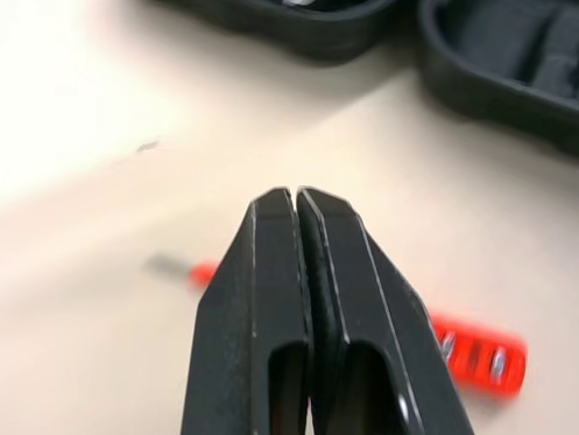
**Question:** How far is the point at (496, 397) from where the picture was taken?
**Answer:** 14 cm

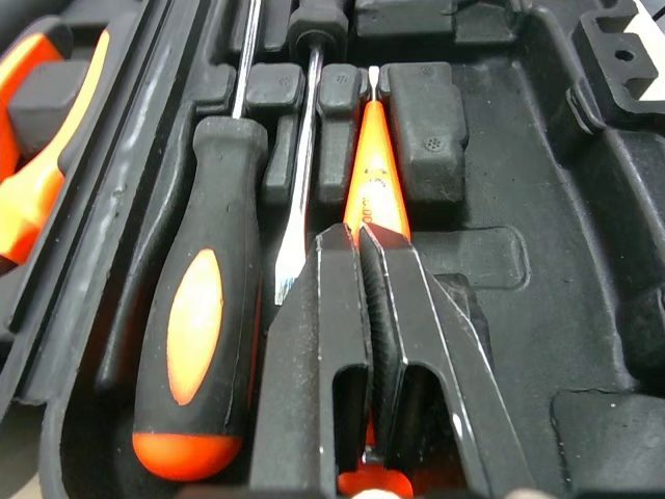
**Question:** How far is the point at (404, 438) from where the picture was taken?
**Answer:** 6 cm

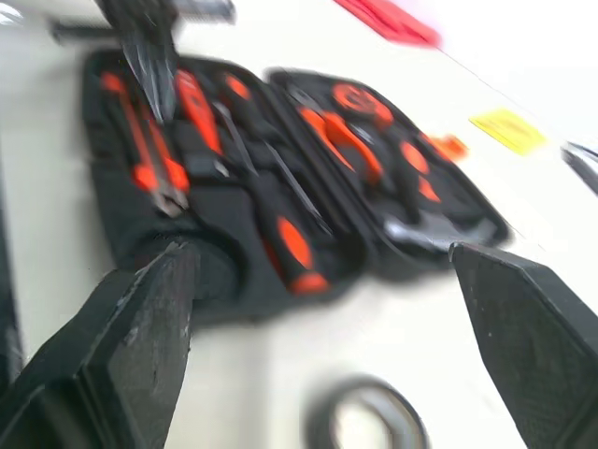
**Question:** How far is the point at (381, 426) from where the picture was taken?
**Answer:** 18 cm

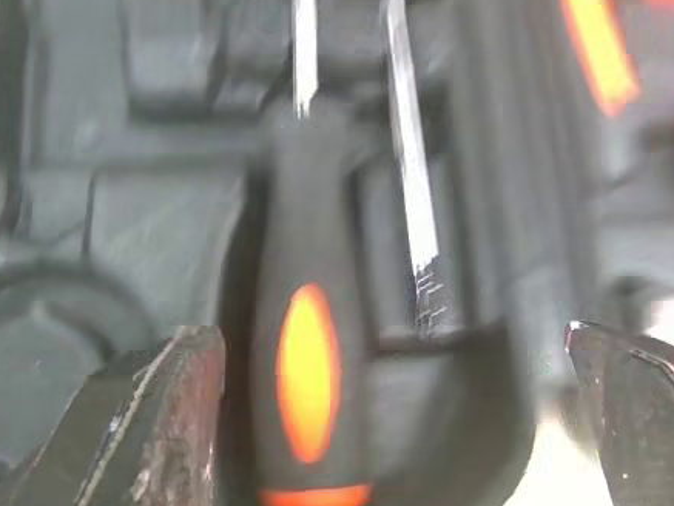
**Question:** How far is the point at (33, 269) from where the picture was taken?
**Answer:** 14 cm

